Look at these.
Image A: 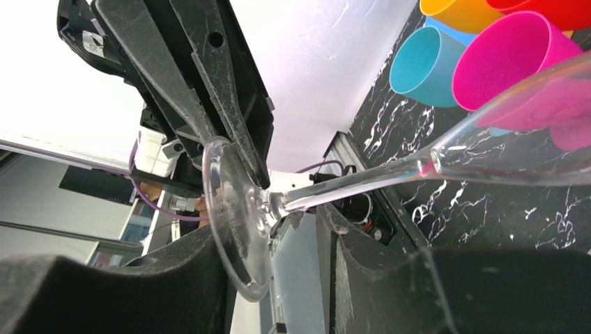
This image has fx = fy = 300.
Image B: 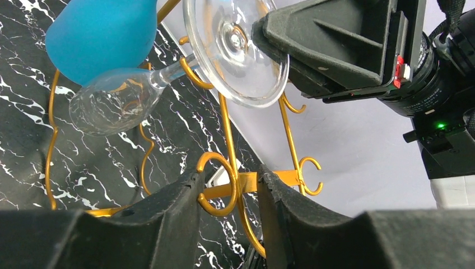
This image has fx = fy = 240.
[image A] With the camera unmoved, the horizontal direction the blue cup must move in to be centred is left.
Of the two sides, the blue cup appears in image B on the left.
